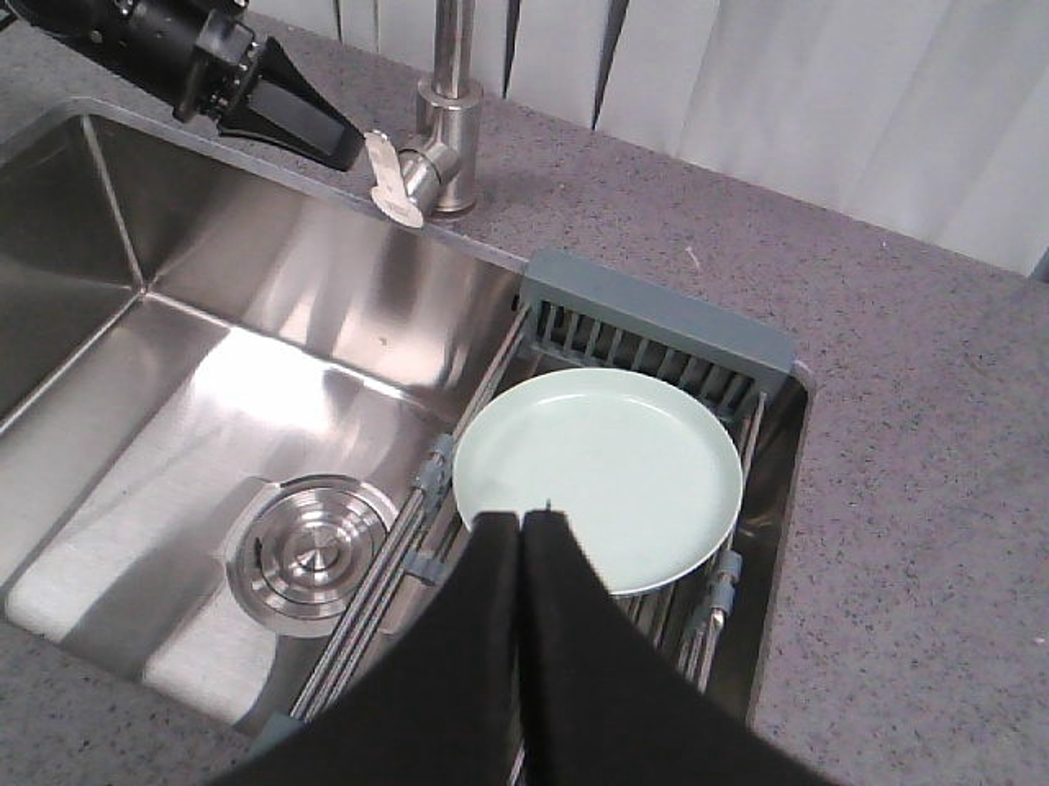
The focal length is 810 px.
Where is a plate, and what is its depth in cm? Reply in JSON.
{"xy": [610, 446], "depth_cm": 54.6}
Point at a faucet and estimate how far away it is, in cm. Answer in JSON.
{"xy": [428, 176], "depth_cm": 53.4}
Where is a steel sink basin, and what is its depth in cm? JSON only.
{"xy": [238, 359], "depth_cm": 73.8}
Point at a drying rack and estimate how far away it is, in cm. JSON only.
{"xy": [584, 315], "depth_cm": 57.0}
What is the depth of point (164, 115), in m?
0.632
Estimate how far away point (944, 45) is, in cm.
55.5
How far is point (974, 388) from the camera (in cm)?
55.5
